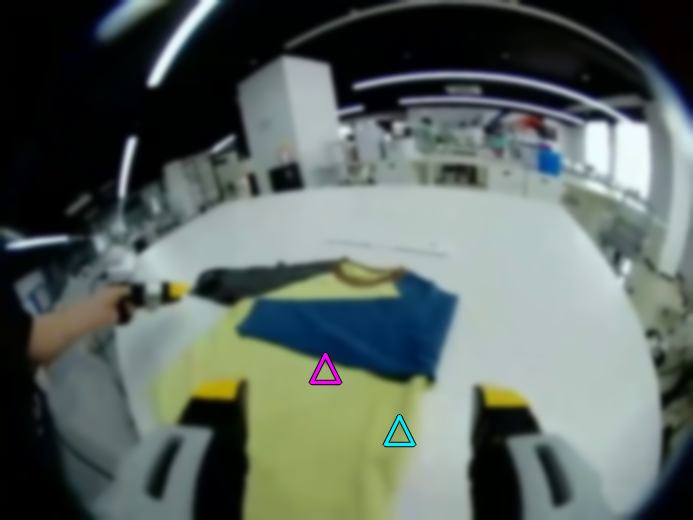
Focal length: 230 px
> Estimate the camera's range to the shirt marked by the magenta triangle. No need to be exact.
The camera is 25 cm from the shirt marked by the magenta triangle.
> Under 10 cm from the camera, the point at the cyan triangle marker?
No.
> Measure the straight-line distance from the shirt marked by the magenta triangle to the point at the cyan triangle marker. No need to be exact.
Best guess: 11 cm.
